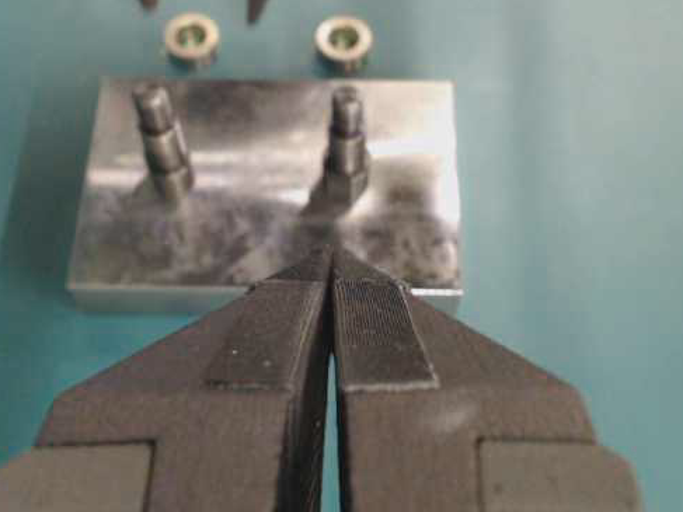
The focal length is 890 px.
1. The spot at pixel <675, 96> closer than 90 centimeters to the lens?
yes
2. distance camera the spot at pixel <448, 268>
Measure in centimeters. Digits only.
33.1
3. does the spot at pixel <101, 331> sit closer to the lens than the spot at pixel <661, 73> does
yes
